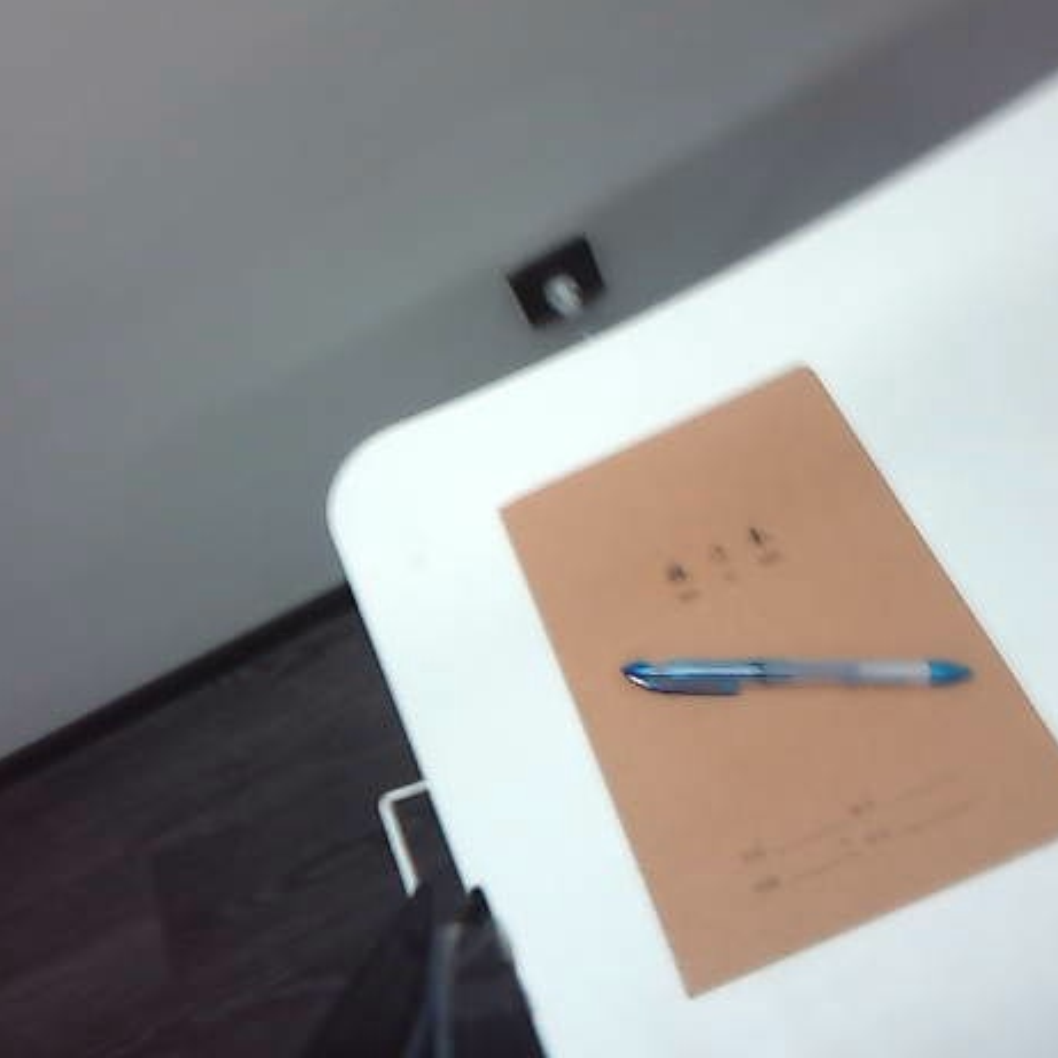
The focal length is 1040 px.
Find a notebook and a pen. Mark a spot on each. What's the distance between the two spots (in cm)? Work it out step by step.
Notebook: at (714, 763), depth ≈ 45.6 cm
Pen: at (797, 673), depth ≈ 46.1 cm
Offset in the image plane ≈ 5.4 cm
Depth offset = 46.1 − 45.6 = 0.5 cm
Distance = √(offset in the image plane² + depth offset²) = √(5.4² + 0.5²) = 5.4 cm
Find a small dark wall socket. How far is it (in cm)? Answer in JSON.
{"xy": [556, 285], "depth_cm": 102.1}
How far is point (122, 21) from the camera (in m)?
0.675
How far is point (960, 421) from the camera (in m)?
0.502
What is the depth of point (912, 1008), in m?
0.395
